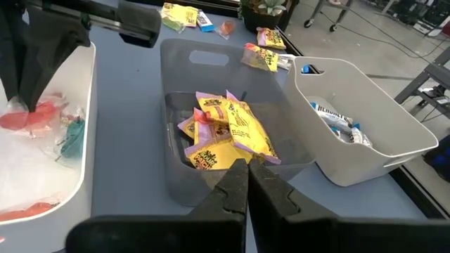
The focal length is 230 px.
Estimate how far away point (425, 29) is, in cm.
456.2
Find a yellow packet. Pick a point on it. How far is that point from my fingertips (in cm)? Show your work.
Where the fingertips would meet: at (248, 167), depth ~ 10.9 cm
Yellow packet: at (269, 38), depth ~ 52.7 cm
Forward = object depth - fingertip depth = 52.7 - 10.9 = 41.8 cm
Right of the fingertips ~ 8.9 cm
Down from the fingertips ~ -22.8 cm
Total distance = sqrt(forward**2 + right**2 + down**2) = sqrt(41.8**2 + 8.9**2 + (-22.8)**2) = 48.4 cm
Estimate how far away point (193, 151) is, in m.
0.253
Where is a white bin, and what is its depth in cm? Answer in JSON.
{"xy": [341, 88], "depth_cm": 41.2}
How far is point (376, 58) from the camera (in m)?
3.172
